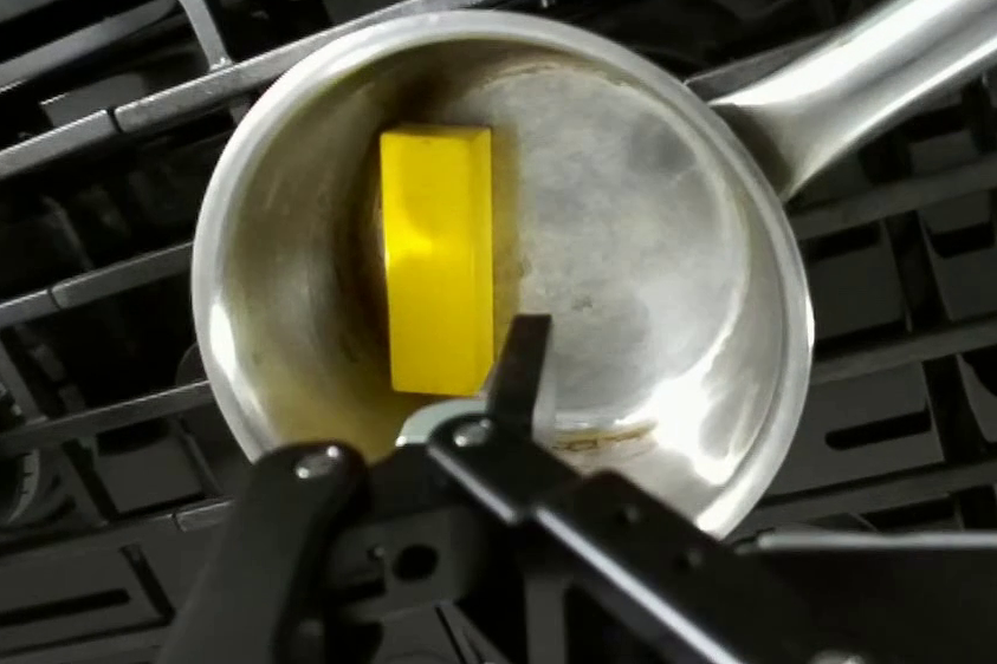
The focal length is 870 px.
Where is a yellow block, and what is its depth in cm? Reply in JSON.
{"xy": [439, 264], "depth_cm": 26.2}
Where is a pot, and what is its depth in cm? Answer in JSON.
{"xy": [622, 227], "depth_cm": 28.2}
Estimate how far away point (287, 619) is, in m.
0.083
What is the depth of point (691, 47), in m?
0.312
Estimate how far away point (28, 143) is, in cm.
31.1
